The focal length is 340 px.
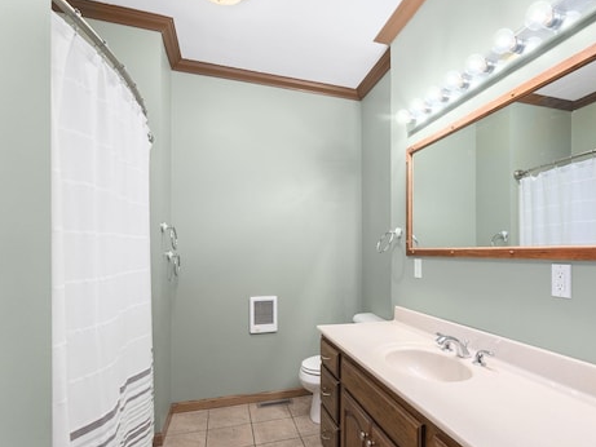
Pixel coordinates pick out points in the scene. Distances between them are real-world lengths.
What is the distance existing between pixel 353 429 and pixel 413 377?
51 cm

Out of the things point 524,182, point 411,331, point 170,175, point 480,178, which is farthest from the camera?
point 170,175

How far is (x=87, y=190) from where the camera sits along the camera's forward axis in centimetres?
124

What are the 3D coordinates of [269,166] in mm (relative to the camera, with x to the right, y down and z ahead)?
(-206, -466, 2887)

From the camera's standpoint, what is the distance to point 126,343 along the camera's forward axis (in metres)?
1.49

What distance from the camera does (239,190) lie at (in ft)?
9.28

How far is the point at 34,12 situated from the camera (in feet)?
2.63

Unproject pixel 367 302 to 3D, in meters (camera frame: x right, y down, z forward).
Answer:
(0.62, 0.69, 2.84)

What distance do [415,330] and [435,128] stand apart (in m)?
1.11

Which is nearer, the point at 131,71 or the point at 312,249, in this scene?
the point at 131,71

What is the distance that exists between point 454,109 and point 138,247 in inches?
64.6

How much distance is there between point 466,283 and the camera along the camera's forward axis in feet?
4.84

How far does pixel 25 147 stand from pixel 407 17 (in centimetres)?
207

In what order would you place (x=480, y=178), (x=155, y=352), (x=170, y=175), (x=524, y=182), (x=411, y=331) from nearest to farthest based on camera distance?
(x=524, y=182) < (x=480, y=178) < (x=411, y=331) < (x=155, y=352) < (x=170, y=175)

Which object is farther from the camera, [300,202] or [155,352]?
[300,202]

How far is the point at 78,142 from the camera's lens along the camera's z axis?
4.04 feet

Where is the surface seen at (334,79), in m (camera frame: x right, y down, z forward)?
(0.33, -1.20, 2.90)

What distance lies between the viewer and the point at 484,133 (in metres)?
1.43

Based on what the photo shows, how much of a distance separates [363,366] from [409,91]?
1619mm

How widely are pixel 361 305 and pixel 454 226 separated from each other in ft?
4.94

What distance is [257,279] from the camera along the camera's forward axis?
282cm

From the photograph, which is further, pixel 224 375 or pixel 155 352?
pixel 224 375

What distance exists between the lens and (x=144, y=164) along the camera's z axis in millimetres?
1774
